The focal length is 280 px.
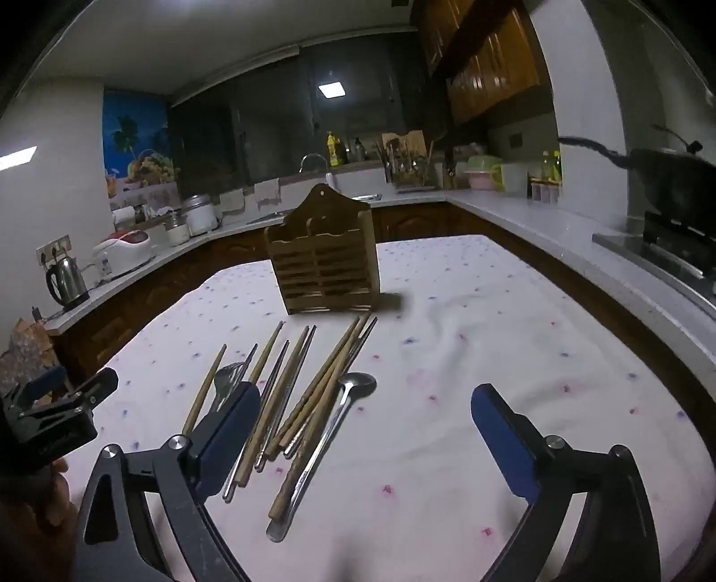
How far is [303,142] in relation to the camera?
1.828 metres

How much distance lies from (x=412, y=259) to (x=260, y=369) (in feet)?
1.271

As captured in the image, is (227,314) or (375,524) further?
(227,314)

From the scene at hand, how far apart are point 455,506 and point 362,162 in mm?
1943

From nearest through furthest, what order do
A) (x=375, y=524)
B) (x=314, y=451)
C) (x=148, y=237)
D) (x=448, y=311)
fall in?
(x=375, y=524) → (x=314, y=451) → (x=448, y=311) → (x=148, y=237)

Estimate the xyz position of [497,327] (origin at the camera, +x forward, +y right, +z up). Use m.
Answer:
(0.296, 0.156, -0.023)

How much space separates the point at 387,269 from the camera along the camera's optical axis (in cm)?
53.0

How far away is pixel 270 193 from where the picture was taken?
1840 mm

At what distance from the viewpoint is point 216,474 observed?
64 millimetres

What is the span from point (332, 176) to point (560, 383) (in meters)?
1.795

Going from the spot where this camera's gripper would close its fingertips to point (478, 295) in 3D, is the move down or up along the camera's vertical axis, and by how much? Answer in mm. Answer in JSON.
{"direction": "up", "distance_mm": 54}

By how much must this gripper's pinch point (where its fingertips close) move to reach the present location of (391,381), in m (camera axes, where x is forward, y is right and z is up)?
(0.124, 0.025, -0.033)

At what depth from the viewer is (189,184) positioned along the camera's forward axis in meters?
1.979

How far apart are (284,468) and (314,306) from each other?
261 mm

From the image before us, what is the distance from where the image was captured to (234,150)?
1.872 m

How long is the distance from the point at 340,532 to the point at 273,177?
2.288 meters

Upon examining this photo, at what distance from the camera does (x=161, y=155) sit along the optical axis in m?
1.633

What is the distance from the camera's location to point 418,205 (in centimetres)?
133.2

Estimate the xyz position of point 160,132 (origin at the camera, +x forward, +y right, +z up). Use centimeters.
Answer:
(155.0, -179.3, 154.0)

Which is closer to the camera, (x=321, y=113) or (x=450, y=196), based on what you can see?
(x=450, y=196)

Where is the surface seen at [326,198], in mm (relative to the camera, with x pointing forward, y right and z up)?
(391, -56, 163)

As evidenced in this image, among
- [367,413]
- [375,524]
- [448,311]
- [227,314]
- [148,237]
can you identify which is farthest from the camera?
[148,237]

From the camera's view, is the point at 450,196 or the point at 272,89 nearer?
the point at 450,196

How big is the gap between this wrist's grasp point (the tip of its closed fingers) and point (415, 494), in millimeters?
92

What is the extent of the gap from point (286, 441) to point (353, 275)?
23.6 centimetres

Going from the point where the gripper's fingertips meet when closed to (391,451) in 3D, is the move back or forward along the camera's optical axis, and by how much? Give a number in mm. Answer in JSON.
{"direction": "forward", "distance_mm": 53}

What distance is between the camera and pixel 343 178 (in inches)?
69.57
